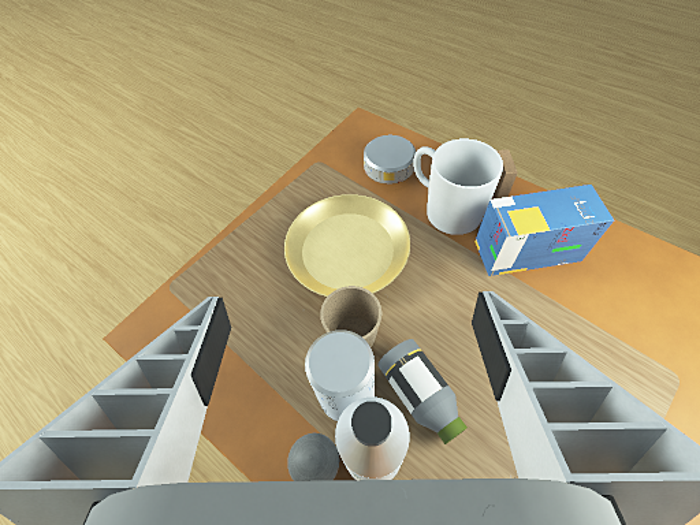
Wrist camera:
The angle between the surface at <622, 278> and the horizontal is 0 degrees.
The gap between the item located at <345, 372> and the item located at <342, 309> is 0.6 centimeters.
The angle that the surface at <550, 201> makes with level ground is 0 degrees.
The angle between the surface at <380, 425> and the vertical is 90 degrees.
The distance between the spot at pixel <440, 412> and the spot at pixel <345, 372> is 12.3 centimeters.
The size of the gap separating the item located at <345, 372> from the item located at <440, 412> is 1.3 centimeters.
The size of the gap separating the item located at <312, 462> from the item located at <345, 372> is 2.2 centimeters.
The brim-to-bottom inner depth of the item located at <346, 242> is 1.8 centimeters.
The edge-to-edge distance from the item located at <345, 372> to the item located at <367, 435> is 0.7 centimeters.
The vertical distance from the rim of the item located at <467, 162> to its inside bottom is 9.6 centimeters.
